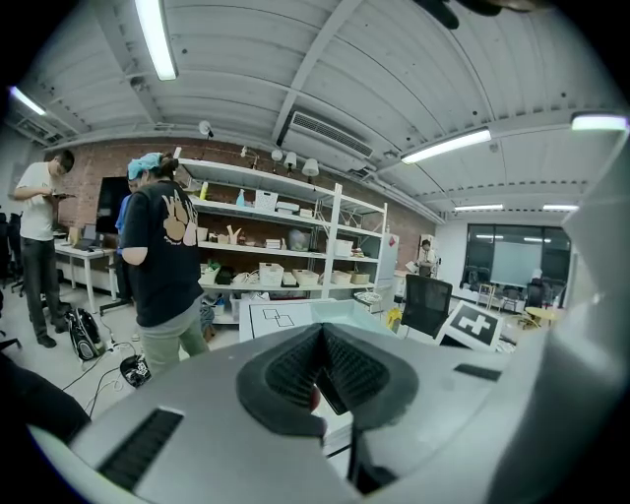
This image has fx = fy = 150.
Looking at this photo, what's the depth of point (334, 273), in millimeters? 2242 mm
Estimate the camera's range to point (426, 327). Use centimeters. 124 cm
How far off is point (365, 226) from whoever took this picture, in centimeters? 299 cm
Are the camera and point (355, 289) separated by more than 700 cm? no
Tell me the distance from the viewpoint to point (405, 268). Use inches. 148 in
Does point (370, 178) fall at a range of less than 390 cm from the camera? yes
